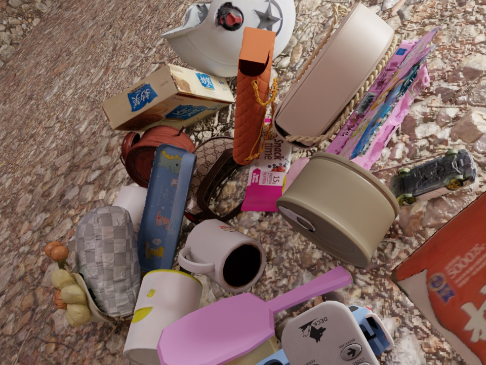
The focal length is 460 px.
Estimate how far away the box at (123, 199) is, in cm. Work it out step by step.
Edge pixels: (135, 182), (72, 250)
Physical size ≈ 16.4 cm
Size in the image = √((135 − 72)² + (250 − 182)²) = 93 px
Distance from the camera = focal length × physical size ÷ size in the image = 460 × 16.4 ÷ 93 = 81.1 cm
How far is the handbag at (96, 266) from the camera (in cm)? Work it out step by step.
Edge pixels: (96, 207), (96, 322)
Physical size ≈ 17.0 cm
Size in the image = 322 − 207 = 115 px
Distance from the camera = focal length × physical size ÷ size in the image = 460 × 17.0 ÷ 115 = 68.0 cm
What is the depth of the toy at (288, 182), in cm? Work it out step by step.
Edge pixels: (306, 157), (289, 228)
Physical size ≈ 10.2 cm
Size in the image = √((306 − 289)² + (228 − 157)²) = 73 px
Distance from the camera = focal length × physical size ÷ size in the image = 460 × 10.2 ÷ 73 = 64.3 cm
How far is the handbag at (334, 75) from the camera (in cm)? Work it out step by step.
Edge pixels: (372, 11), (297, 147)
Physical size ≈ 22.2 cm
Size in the image = √((372 − 297)² + (147 − 11)²) = 155 px
Distance from the camera = focal length × physical size ÷ size in the image = 460 × 22.2 ÷ 155 = 65.9 cm
